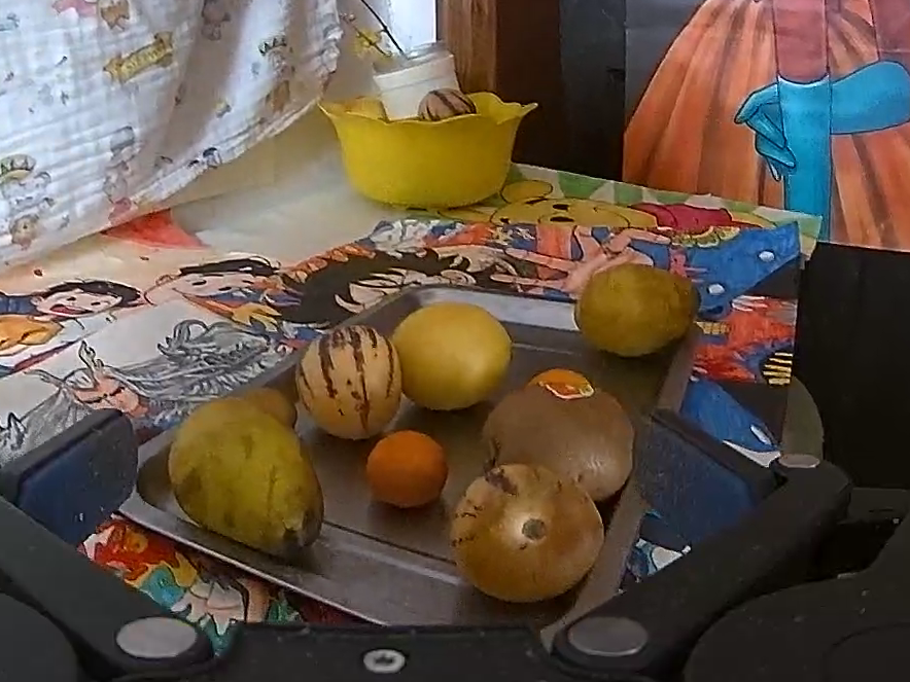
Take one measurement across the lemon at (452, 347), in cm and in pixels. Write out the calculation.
True size: about 5.5 cm
Edges: (441, 302), (467, 408)
Size in pixels = sqrt((467 - 441)^2 + (408 - 302)^2) = 109 px
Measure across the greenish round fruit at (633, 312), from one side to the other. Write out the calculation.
True size: about 5.5 cm
Edges: (620, 356), (649, 264)
Size in pixels = sqrt((649 - 620)^2 + (356 - 264)^2) = 96 px
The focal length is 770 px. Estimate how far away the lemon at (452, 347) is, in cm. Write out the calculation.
Distance = focal length * true size / size in pixels = 770 * 5.5 / 109 = 38.9 cm
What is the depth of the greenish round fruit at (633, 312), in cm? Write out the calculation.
Distance = focal length * true size / size in pixels = 770 * 5.5 / 96 = 44.1 cm
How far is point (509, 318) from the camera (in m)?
0.497
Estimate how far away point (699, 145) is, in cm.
99.7
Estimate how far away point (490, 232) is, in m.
0.650
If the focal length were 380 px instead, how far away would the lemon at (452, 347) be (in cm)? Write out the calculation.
Distance = focal length * true size / size in pixels = 380 * 5.5 / 109 = 19.2 cm
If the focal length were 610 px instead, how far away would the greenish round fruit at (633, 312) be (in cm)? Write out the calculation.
Distance = focal length * true size / size in pixels = 610 * 5.5 / 96 = 34.9 cm
